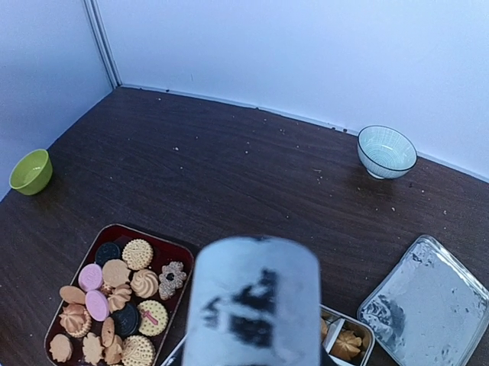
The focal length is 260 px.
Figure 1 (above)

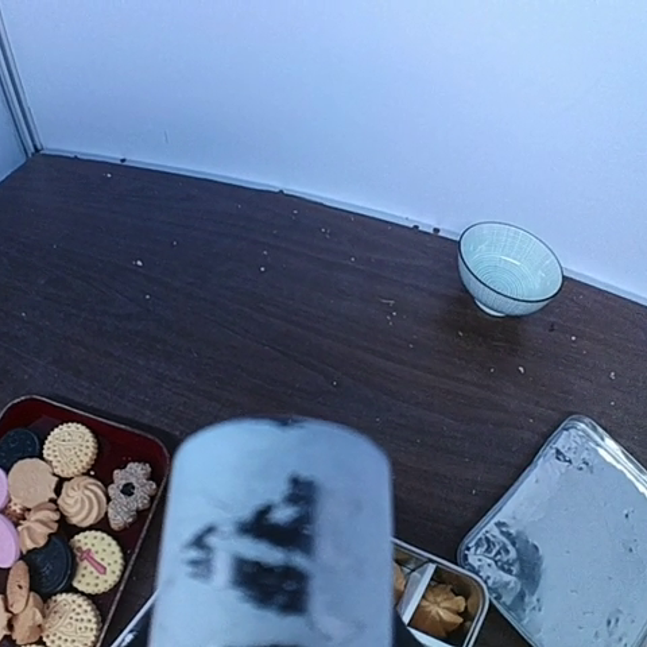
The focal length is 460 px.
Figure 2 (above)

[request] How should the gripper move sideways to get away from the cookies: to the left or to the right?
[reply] right
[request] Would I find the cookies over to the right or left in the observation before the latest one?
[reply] left
